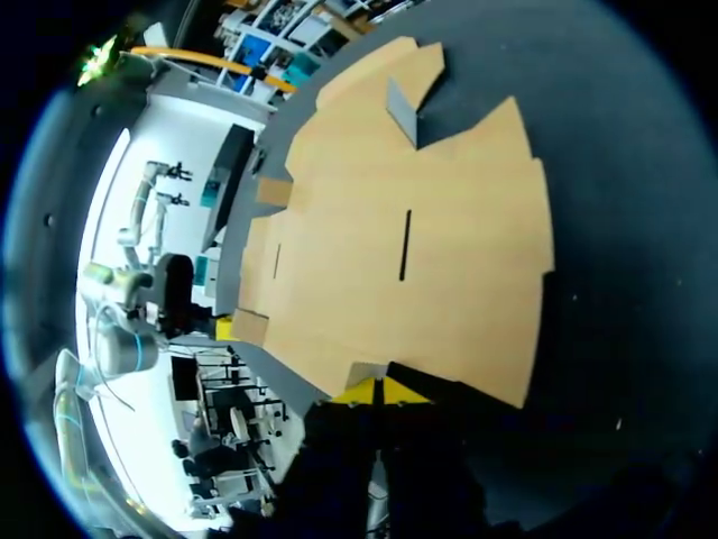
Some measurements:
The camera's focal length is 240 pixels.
Please tell me the depth of the spot at [318, 362] as seen from the camera. Give it in inches. Roughly is fine. ~7 inches
In this picture, how far from the camera is the spot at [309, 272]? Give it in inches. Roughly is fine. ~8 inches
The spot at [203, 291] is less than 42 inches from camera, true? Return a boolean. false
Estimate the distance from the camera to the spot at [387, 146]. Give it in inches. Roughly is fine. ~6 inches
Give the 3D distance separating the spot at [387, 146] and the spot at [313, 229]. Give it in inches. Roughly is fine. ~4 inches
Please tell me the depth of the spot at [313, 229] as seen from the camera. Give it in inches. Roughly is fine. ~9 inches
Give me the range from the camera to the spot at [198, 212]. Give it in inches. Roughly is fine. ~89 inches
